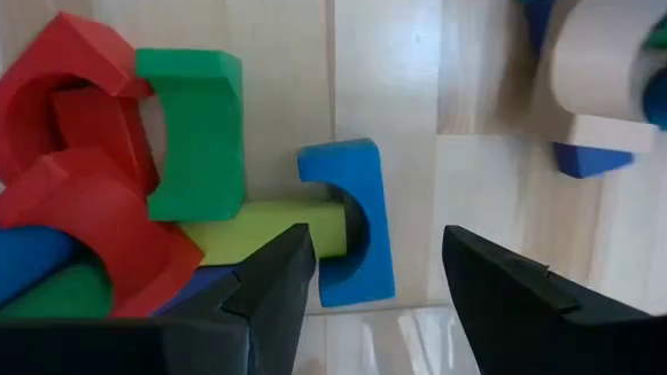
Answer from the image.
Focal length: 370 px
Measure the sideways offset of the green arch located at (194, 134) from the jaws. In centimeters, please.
Looks like 6.7cm left.
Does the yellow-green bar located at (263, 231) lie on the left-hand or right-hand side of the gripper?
Left.
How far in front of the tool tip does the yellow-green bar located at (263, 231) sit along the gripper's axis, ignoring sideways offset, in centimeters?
It's 4.0cm.
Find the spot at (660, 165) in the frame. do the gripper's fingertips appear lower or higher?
The gripper's fingertips are lower in the frame.
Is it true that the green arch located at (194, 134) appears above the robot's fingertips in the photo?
Yes.
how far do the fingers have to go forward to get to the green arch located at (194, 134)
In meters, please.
About 0.039m along the axis.
